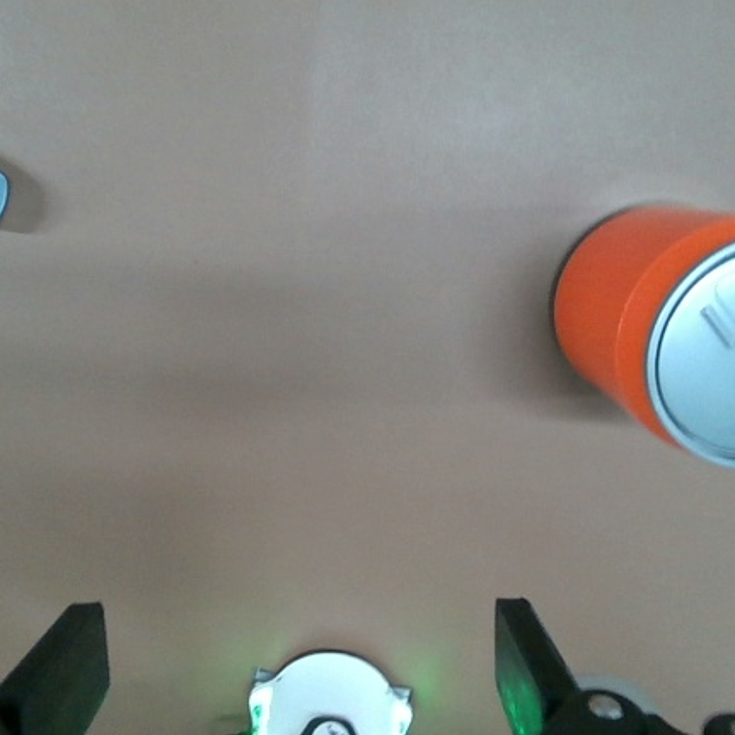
[request] To aim at the can, where should the TCP go, across and up or down in centimetres?
[reply] right: 26.6 cm and up: 5.1 cm
[request] Report the distance the can lies ahead of the fingertips along the gripper's heading. Use centimetres.
[reply] 27.6 cm
